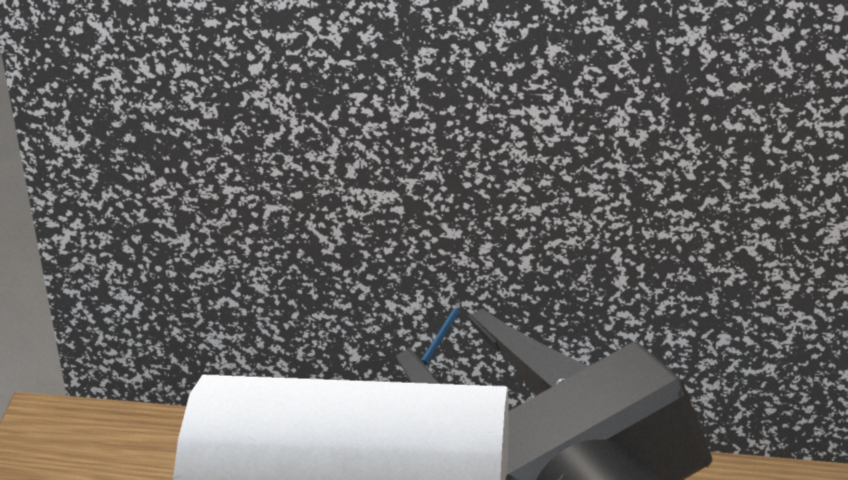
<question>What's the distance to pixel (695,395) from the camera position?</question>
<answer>Roughly 114.5 cm</answer>
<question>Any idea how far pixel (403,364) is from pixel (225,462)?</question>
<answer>Roughly 32.6 cm</answer>
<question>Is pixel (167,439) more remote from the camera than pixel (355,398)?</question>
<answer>Yes</answer>
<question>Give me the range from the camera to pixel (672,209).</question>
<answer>Roughly 106.0 cm</answer>
